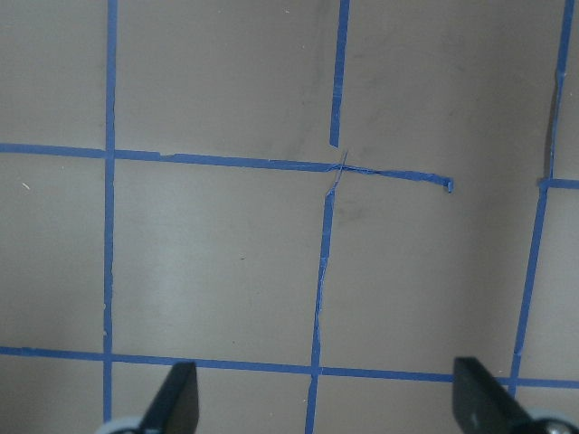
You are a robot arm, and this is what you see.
distance from camera to the spot at (x=452, y=367) (cm)? Just the number.

49.7

How much is the distance from the spot at (x=166, y=311) to the spot at (x=526, y=295) (cm)? Just the number.

41.7

How much distance separates the camera from the spot at (x=454, y=23) (cm)? Just the number.

43.9

In this photo, does the spot at (x=30, y=320) lie less than 94 cm from the point the shot was taken from? Answer yes or no.

Yes

What distance is there between the spot at (x=120, y=164) and the spot at (x=30, y=320) (cm)? Just the number.

21.7

How far away from the viewer does the spot at (x=527, y=186) sit (cm)? Just the number.

46.5

How far away from the viewer does the spot at (x=526, y=295) sit (cm)? Just the number.

48.4

Looking at this photo, what's the depth of the spot at (x=166, y=311) (cm)? Just the number.

48.8

